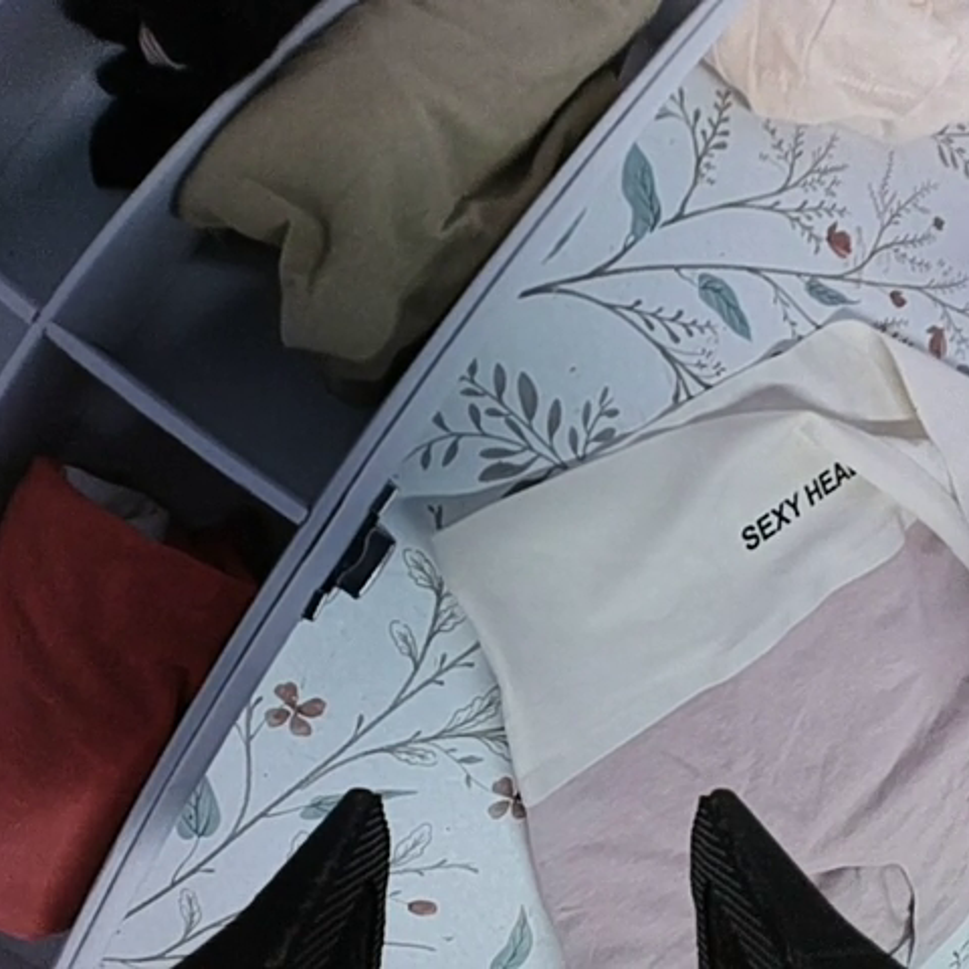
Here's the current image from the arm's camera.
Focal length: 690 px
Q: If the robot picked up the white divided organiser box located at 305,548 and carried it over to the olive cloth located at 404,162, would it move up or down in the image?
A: up
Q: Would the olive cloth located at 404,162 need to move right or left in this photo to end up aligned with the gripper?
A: right
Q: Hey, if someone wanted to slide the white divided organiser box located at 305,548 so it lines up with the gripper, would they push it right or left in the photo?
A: right
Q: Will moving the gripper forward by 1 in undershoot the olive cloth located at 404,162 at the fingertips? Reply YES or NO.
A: YES
